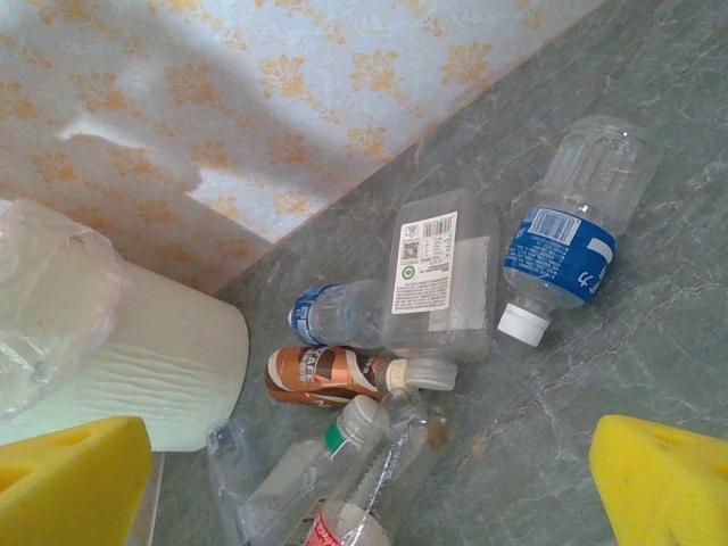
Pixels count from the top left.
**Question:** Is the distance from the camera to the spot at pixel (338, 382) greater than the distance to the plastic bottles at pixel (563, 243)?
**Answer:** Yes

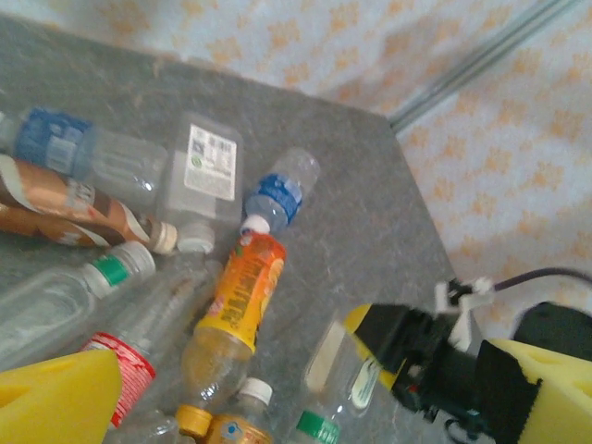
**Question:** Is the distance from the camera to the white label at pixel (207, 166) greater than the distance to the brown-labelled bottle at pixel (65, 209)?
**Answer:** Yes

